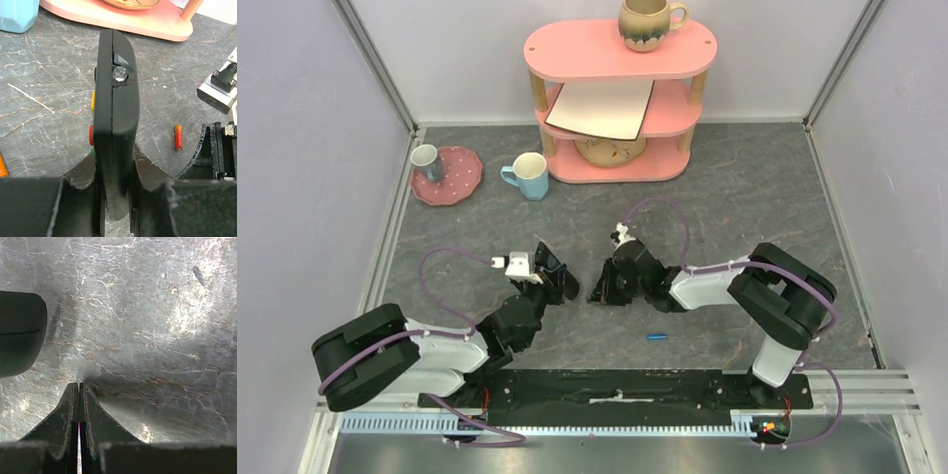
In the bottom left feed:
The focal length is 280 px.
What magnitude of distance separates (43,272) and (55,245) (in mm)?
17

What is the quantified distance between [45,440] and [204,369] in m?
0.065

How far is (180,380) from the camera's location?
118mm

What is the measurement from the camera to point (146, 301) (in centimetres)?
11.6

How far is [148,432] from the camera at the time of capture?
0.136 meters

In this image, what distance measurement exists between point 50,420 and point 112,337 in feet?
0.171

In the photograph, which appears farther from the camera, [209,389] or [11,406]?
[11,406]

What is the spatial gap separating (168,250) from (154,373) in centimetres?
4.9

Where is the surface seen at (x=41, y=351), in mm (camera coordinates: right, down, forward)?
(-45, -3, 163)

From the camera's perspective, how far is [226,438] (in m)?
0.114

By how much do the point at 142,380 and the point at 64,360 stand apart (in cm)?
4.9

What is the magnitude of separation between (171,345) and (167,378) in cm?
1.5

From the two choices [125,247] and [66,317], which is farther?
[66,317]

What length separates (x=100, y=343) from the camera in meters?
0.136

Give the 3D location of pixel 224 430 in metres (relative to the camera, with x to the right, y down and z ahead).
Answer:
(0.040, 0.029, 0.114)

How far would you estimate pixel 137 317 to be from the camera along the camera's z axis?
12.1 centimetres

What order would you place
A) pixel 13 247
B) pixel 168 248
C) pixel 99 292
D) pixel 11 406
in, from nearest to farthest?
1. pixel 168 248
2. pixel 99 292
3. pixel 13 247
4. pixel 11 406

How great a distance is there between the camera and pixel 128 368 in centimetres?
13.1

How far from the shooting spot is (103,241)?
0.119 meters

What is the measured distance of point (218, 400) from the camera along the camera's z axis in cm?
11.2

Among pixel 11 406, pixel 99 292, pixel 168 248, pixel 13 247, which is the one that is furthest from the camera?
pixel 11 406

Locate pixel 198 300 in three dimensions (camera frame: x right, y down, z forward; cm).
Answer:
(2.8, -2.0, 10.5)

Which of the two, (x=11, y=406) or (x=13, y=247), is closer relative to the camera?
(x=13, y=247)
